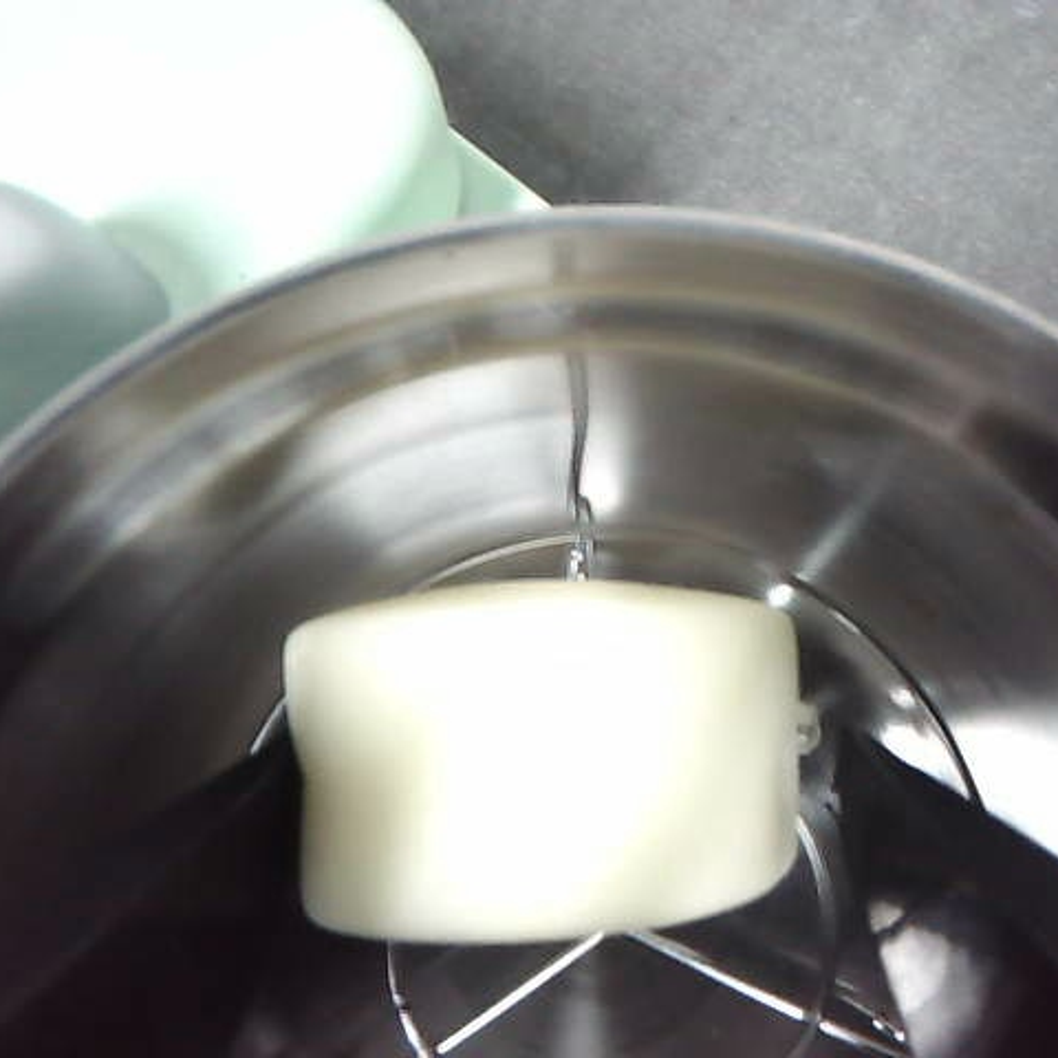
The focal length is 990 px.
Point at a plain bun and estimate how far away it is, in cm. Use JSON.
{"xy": [543, 750], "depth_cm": 9.5}
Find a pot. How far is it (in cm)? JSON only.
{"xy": [730, 375], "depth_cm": 10.4}
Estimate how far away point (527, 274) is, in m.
0.096
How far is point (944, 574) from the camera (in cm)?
11.2
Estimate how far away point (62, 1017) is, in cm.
7.4
